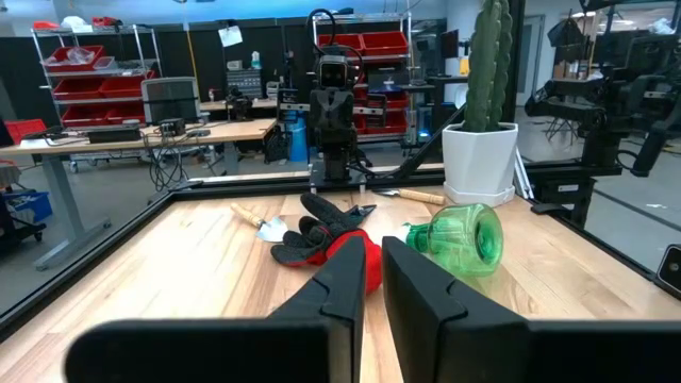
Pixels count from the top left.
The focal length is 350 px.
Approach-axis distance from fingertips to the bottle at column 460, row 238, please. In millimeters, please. About 261 millimeters, forward only.
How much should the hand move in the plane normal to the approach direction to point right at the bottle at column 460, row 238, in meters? Move the gripper 0.124 meters right and 0.128 meters down.
